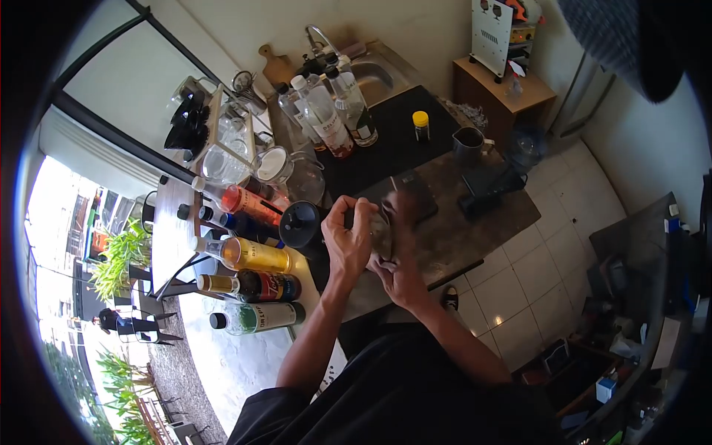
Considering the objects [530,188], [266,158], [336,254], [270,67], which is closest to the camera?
[336,254]

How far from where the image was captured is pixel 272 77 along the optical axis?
772 mm

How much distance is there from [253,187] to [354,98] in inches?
15.05

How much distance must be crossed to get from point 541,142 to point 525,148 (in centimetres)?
13.5

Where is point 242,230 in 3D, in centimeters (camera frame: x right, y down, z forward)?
(-30.0, 1.2, 47.7)

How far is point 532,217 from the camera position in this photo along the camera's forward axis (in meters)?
0.476

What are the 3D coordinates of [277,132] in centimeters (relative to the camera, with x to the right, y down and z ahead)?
(-36.5, -36.5, 79.1)

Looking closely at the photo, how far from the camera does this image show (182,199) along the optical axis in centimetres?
108.0

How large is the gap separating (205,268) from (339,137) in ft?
4.911

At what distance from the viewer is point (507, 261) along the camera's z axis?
1136mm

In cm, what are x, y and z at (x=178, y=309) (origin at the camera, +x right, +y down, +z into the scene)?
(-247.1, 108.4, 199.0)

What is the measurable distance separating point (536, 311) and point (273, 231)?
4.432ft

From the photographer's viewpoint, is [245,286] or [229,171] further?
[229,171]

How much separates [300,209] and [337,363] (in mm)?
391

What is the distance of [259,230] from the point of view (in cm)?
51.9

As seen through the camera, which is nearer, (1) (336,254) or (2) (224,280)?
(1) (336,254)

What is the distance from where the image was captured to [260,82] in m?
0.785

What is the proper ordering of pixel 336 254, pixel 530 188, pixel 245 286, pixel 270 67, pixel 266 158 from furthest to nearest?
1. pixel 530 188
2. pixel 270 67
3. pixel 266 158
4. pixel 245 286
5. pixel 336 254

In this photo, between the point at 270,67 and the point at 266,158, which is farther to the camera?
the point at 270,67

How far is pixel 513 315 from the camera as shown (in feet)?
3.418

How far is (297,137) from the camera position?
2.510 feet

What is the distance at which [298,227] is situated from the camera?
444mm

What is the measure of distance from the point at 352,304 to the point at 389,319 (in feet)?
0.422
